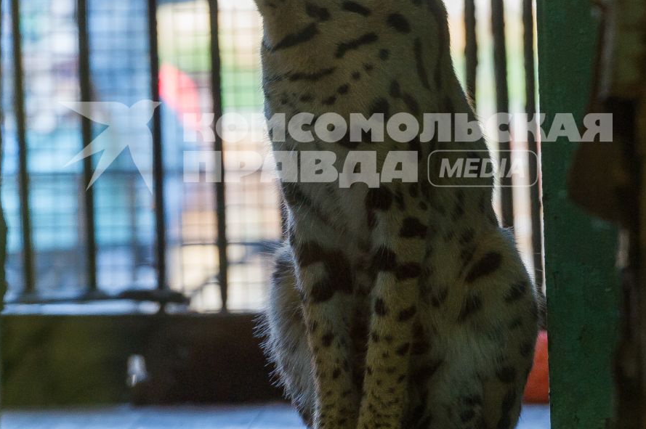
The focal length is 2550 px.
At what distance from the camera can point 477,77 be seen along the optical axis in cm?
1099

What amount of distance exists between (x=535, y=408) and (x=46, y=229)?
2.89m

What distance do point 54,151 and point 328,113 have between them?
4712 mm

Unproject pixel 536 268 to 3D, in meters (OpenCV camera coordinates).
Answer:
(0.84, 0.21, 10.07)

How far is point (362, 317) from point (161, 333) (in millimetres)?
3528

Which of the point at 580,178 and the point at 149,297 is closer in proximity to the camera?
the point at 580,178

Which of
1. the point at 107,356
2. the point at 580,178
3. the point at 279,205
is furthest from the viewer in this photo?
the point at 107,356

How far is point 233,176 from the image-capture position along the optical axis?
11.3 m

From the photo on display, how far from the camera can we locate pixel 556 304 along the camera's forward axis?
728 cm

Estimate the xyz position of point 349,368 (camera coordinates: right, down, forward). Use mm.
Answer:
(76, 448, 7436)

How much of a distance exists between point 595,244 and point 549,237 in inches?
5.9

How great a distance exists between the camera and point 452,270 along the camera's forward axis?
7407 mm

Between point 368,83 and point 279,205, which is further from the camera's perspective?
point 279,205

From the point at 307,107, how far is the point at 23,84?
4.53m

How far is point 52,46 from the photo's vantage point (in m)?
11.9

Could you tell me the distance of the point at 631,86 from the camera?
15.5 ft

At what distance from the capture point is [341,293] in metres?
7.55

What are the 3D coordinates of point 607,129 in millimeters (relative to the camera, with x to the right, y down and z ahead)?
(596, -178, 5335)

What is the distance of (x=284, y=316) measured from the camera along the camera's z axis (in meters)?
8.13

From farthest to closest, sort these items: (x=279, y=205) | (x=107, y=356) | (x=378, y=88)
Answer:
(x=107, y=356) > (x=279, y=205) > (x=378, y=88)

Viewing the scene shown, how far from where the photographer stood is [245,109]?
451 inches

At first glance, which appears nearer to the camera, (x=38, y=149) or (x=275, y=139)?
(x=275, y=139)

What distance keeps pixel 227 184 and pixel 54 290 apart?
38.8 inches
